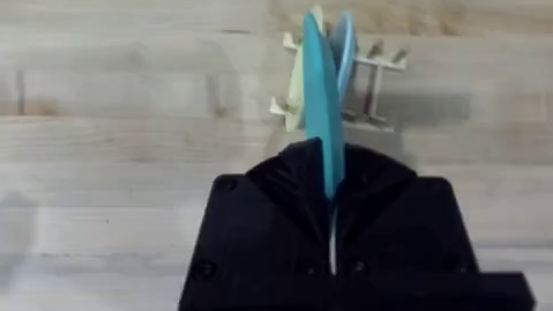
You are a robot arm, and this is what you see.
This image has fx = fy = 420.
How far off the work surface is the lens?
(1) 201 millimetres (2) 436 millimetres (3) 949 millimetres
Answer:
(2) 436 millimetres
